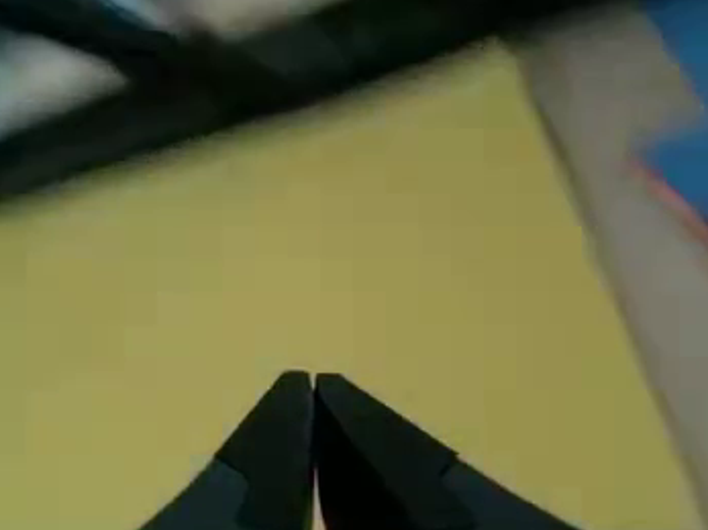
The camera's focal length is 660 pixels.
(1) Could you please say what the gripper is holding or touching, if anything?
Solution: The gripper's fingertips look closed together, with no object clearly visible between them.
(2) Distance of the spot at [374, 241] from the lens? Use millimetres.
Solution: Depth: 275 mm.
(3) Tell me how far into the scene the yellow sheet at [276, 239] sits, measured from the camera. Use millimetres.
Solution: The yellow sheet at [276, 239] sits about 289 mm away.
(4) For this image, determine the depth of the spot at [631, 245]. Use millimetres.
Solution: Roughly 247 mm.
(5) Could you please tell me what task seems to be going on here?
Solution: Unclear from this blurry view
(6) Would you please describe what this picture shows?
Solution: A blurry view past dark gripper fingers shows a large flat yellow surface, with a dark bar along the top and a grey-beige area with something blue at the right.
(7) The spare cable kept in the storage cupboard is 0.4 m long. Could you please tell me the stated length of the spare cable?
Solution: 0.4 m
